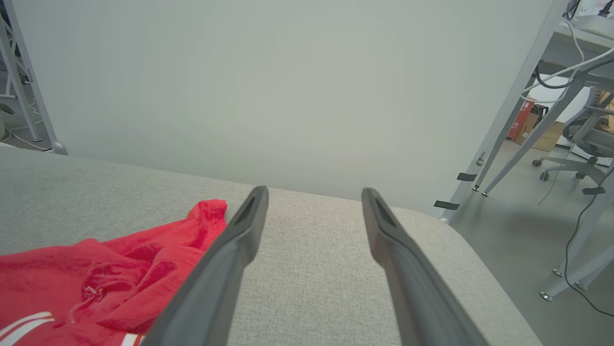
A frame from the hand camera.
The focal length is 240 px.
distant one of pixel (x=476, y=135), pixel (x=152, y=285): pixel (x=476, y=135)
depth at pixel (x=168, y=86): 560 mm
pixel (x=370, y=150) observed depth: 582 mm
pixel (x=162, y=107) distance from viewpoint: 587 mm
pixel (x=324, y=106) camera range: 543 mm
